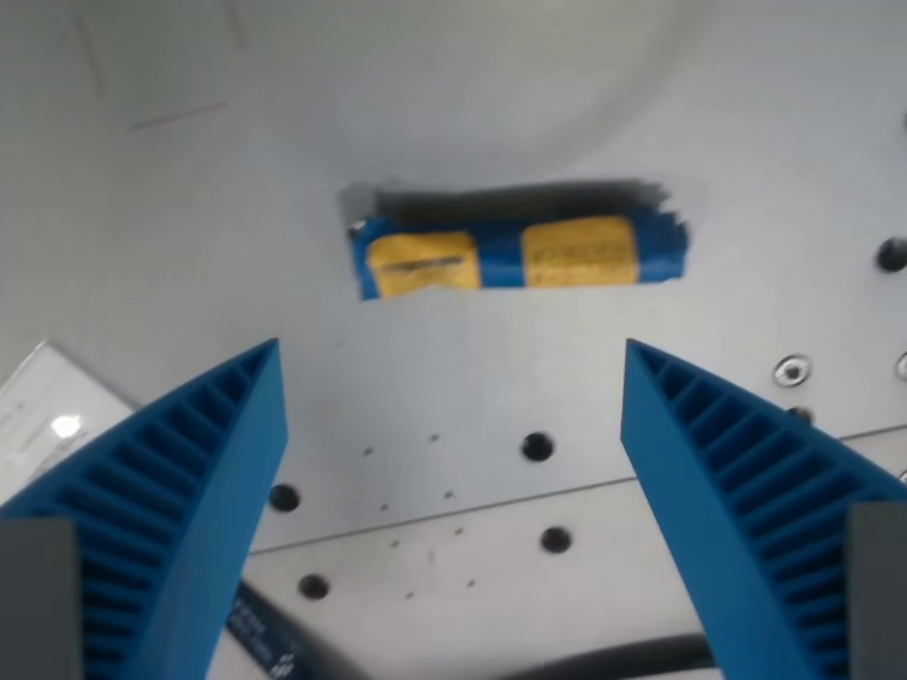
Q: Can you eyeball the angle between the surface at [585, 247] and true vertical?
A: 61°
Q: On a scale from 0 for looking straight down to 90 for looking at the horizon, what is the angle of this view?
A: 23°
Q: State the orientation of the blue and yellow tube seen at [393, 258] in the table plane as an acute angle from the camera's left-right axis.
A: 5°
